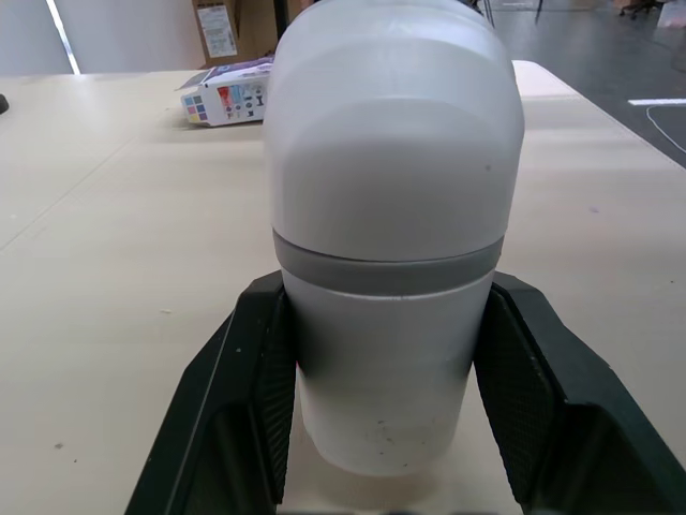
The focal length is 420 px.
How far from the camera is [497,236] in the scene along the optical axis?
6.9 cm

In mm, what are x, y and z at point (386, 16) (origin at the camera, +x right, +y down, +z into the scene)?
(7, -38, 66)

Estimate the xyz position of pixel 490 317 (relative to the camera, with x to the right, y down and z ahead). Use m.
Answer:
(0.028, 0.011, 0.081)

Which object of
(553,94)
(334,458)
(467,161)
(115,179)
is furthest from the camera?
(553,94)

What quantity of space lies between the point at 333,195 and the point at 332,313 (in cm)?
2.1

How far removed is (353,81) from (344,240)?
24 mm

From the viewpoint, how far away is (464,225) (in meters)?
0.064

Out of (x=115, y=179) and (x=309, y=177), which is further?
(x=115, y=179)

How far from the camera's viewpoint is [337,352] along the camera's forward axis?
77 mm

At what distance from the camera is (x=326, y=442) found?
95 millimetres

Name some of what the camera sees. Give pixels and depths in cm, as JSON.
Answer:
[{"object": "soap pack", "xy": [229, 93], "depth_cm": 34.1}]

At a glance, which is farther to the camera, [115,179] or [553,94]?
[553,94]

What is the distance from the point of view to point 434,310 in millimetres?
69

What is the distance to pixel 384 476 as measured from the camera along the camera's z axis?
0.095 metres

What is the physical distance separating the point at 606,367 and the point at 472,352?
0.026 meters

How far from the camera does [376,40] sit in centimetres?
6.4

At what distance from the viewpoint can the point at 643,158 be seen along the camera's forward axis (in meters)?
0.294
